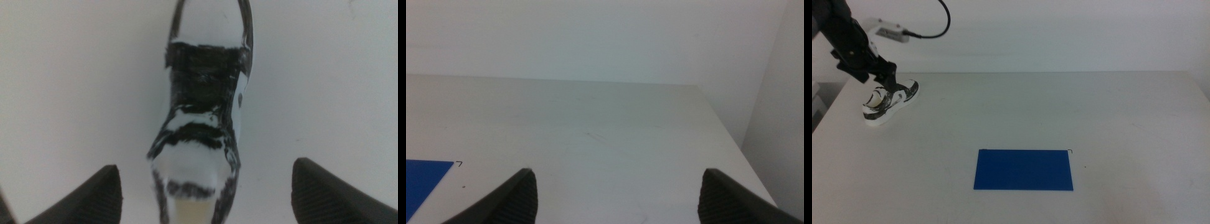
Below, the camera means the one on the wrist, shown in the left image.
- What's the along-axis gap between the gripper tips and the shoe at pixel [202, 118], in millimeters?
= 36
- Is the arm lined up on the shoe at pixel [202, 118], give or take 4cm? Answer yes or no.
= yes
